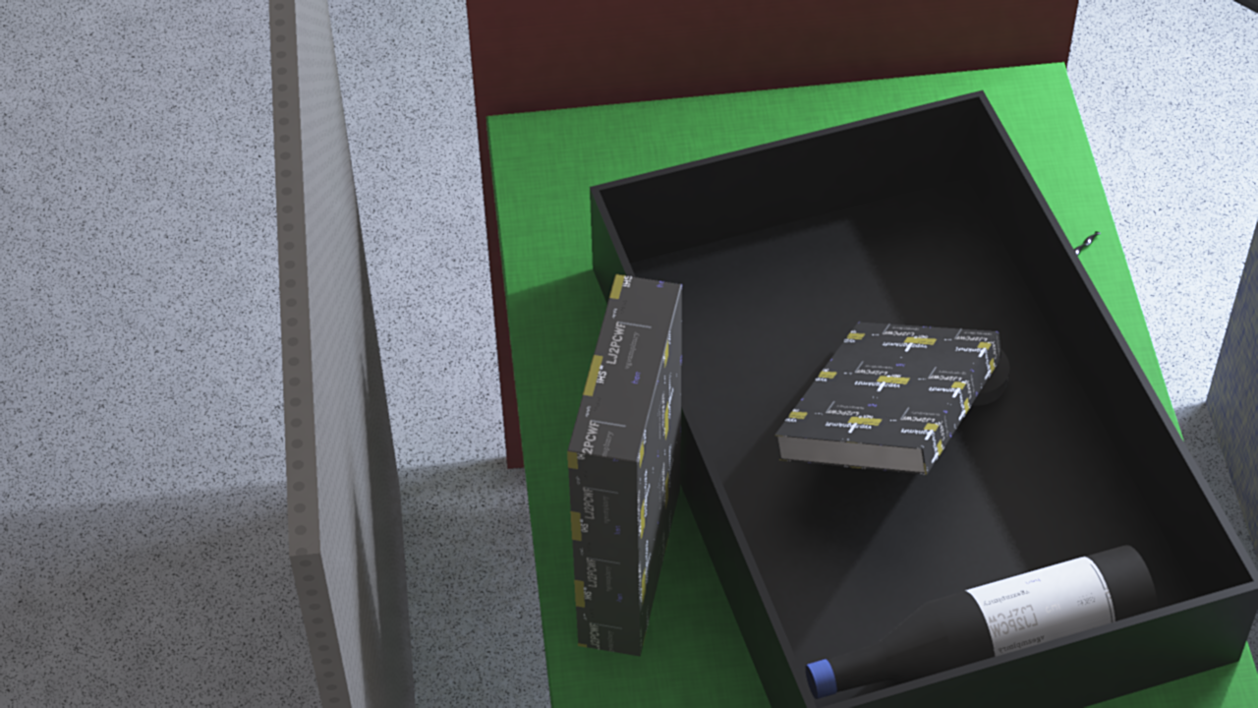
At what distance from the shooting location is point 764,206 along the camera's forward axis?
2.412 meters

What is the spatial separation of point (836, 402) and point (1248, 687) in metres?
0.433

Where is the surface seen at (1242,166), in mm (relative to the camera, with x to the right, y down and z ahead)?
(837, -255, 3359)

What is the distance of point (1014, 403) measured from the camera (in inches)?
90.60

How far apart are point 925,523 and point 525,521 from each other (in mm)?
888

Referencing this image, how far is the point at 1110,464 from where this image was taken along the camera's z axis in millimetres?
2257

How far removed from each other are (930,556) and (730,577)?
7.52 inches

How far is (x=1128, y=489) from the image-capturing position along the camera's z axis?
224.0 cm

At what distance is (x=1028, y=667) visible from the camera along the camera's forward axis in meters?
2.014

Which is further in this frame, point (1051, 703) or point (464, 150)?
point (464, 150)

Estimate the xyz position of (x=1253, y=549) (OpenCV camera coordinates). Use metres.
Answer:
(0.755, 0.236, 2.975)

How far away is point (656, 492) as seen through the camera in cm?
206.7

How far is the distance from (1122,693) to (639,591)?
427mm

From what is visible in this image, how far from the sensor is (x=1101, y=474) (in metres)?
2.250

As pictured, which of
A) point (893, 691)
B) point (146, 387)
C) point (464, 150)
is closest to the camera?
point (893, 691)

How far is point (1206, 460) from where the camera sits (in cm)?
305.7

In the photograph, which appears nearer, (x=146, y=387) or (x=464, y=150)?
(x=146, y=387)

